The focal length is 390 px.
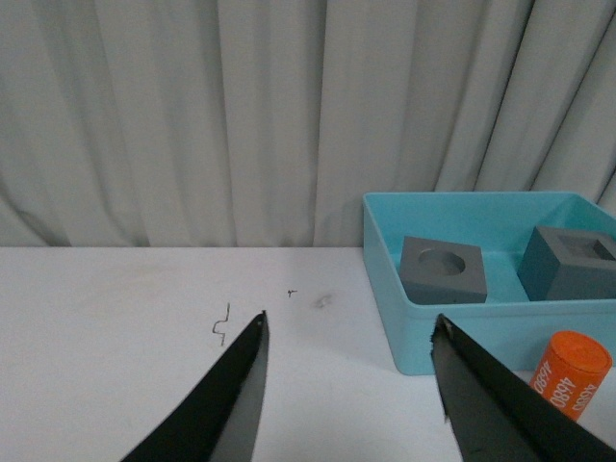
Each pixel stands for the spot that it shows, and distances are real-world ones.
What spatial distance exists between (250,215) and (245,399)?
49.1 cm

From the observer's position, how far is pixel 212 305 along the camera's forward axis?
485 millimetres

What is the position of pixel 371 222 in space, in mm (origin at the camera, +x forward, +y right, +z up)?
(481, 79, 17)

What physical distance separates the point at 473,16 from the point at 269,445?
1.605 ft

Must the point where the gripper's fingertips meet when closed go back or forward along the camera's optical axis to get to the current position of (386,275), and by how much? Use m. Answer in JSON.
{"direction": "forward", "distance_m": 0.314}

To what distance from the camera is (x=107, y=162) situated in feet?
1.683

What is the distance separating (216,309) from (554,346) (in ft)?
1.186

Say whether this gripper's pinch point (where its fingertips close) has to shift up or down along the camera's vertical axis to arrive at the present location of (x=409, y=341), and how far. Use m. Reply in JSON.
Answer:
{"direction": "down", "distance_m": 0.078}

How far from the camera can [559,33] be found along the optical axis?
16.77 inches

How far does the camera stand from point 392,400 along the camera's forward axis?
372 mm

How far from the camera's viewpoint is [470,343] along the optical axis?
0.284 feet

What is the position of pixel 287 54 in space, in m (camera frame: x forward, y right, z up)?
(0.431, -0.023, 0.205)

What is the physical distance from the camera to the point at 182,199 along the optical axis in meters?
0.537

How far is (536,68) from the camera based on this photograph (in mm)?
448

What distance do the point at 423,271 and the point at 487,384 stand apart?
34.6 centimetres

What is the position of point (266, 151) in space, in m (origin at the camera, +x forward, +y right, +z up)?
(0.499, -0.054, 0.110)

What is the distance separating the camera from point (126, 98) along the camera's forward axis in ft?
1.466

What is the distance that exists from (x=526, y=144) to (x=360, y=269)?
27.6 cm

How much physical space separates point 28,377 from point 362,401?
0.342 metres

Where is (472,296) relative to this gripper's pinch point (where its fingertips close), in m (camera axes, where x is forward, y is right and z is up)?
(0.282, 0.156, -0.039)

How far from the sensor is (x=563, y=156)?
0.521 metres

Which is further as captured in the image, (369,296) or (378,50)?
(369,296)

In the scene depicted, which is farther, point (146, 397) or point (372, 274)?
point (372, 274)

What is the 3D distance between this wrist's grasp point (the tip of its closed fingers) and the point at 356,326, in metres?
0.367

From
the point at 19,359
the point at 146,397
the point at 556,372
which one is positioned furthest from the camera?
the point at 19,359

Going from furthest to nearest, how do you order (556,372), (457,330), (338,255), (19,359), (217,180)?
(338,255)
(217,180)
(19,359)
(556,372)
(457,330)
